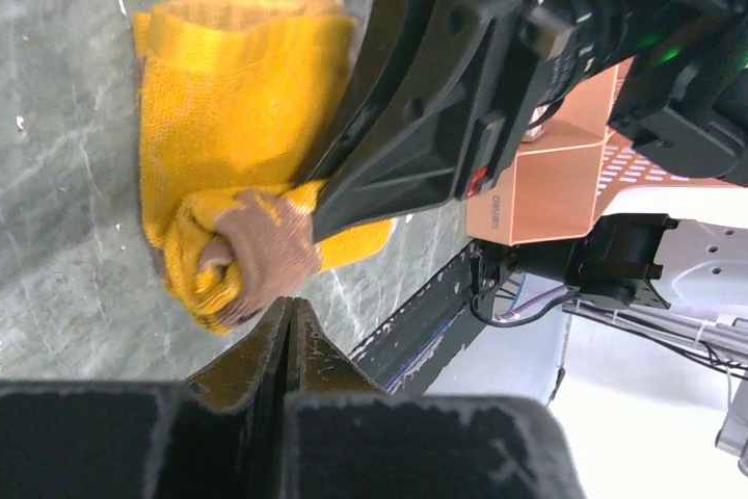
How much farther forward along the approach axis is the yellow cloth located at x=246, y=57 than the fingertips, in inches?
3.7 inches

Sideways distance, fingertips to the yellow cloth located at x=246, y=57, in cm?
left 2.1 centimeters

